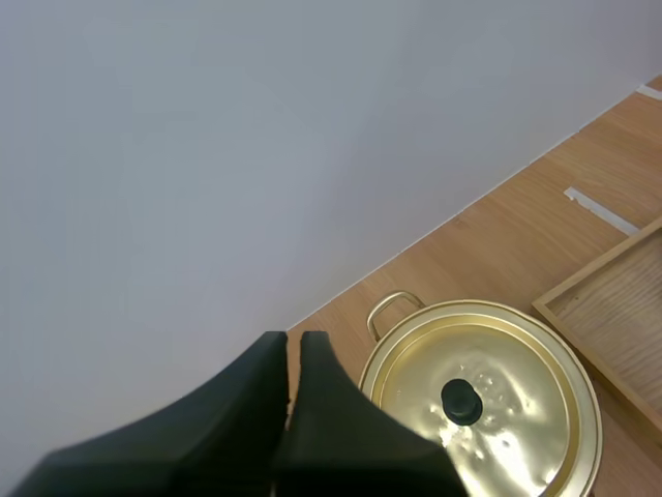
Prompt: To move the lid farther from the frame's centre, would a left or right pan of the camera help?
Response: Left.

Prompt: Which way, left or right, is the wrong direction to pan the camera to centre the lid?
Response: Left.

